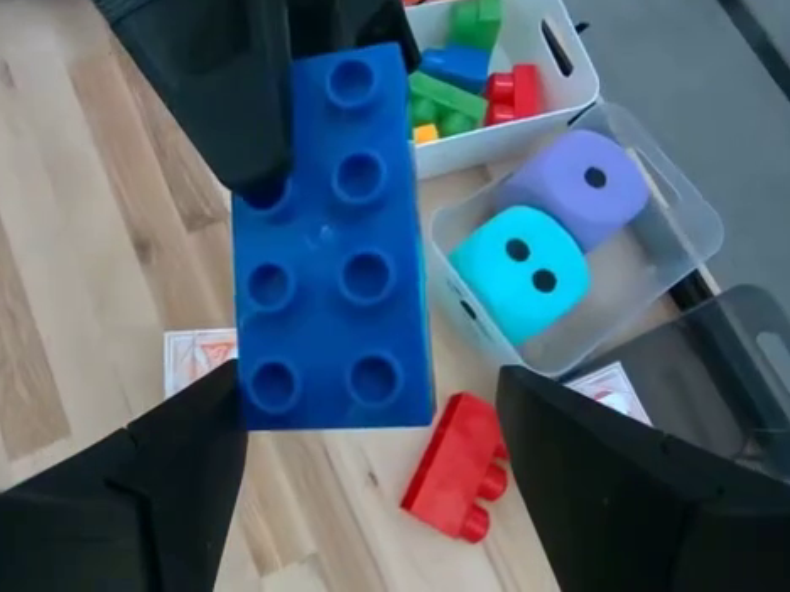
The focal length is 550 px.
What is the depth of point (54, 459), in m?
0.394
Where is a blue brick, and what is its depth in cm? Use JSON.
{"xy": [333, 238], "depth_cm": 9.0}
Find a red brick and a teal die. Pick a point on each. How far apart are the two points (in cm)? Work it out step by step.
Red brick: pixel (459, 466), depth: about 38.7 cm
Teal die: pixel (519, 272), depth: about 37.0 cm
Difference in the image plane: about 14.2 cm
Depth difference = 38.7 - 37.0 = 1.7 cm
Straight-line distance = sqrt(difference in the image plane^2 + depth difference^2) = sqrt(14.2^2 + 1.7^2) = 14.3 cm
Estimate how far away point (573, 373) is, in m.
0.397
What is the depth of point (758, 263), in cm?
147.7
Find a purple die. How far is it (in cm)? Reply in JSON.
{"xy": [578, 179], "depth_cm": 39.1}
